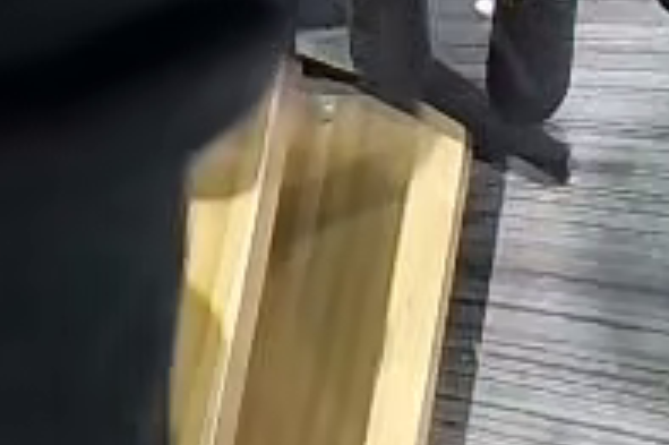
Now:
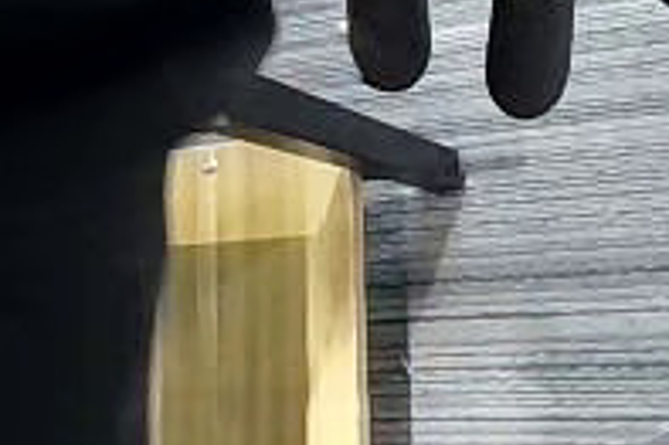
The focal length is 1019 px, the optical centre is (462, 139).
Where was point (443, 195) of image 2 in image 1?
[545, 188]
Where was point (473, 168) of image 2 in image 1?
[581, 167]
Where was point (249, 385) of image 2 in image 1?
[327, 335]
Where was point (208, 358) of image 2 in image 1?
[293, 301]
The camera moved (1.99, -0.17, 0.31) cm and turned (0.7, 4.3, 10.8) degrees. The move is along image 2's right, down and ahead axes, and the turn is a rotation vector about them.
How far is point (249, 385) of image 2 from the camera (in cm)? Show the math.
Same point in image 1: (327, 335)
Lens distortion: small
Corrected for the turn = (327, 335) rotated by (-0.7, -4.3, -10.8) degrees = (289, 380)
Disparity in x = 289 - 249 = 40 px
Pixels from centre = 289 - 462 = -173 px
Depth = (focal length * move right - pixels from centre * move ahead) / disparity = (1019 * 1.99 - (-173) * 0.31) / 40 = (2027.81 - (-53.63)) / 40 = 2081.44 / 40 = 52.0 cm
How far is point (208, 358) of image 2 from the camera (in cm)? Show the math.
Same point in image 1: (293, 301)
Lens distortion: small
Corrected for the turn = (293, 301) rotated by (-0.7, -4.3, -10.8) degrees = (249, 353)
Disparity in x = 249 - 208 = 41 px
Pixels from centre = 249 - 462 = -213 px
Depth = (focal length * move right - pixels from centre * move ahead) / disparity = (1019 * 1.99 - (-213) * 0.31) / 41 = (2027.81 - (-66.03)) / 41 = 2093.84 / 41 = 51.1 cm
